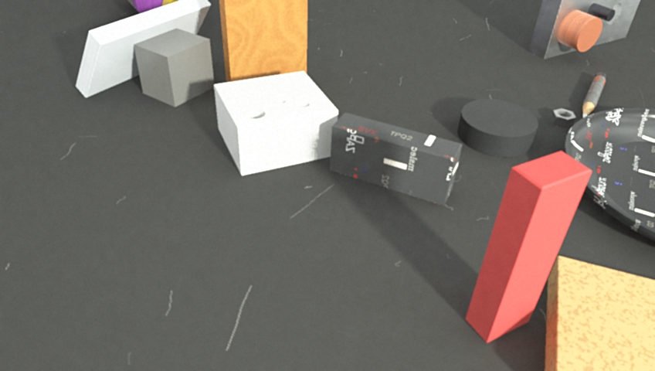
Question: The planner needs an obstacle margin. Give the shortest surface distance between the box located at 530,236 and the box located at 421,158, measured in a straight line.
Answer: ~82 millimeters

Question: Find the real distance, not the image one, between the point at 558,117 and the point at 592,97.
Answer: ~51 millimeters

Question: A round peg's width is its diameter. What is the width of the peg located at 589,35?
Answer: ~34 millimeters

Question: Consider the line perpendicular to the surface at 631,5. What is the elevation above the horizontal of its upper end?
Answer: ~0 degrees

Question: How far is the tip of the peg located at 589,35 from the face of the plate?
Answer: ~24 millimeters

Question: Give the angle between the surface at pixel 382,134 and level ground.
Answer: ~2 degrees

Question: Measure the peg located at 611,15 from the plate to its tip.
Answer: ~22 millimeters

